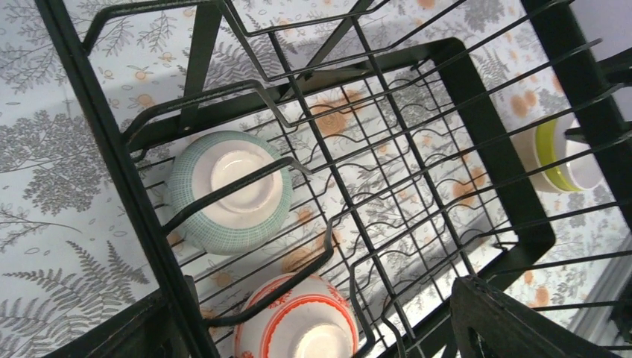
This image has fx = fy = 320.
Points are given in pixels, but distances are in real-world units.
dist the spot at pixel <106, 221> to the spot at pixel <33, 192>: 2 inches
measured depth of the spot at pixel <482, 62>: 21 inches
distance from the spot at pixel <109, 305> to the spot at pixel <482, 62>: 23 inches
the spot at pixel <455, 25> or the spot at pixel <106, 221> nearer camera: The spot at pixel <106, 221>
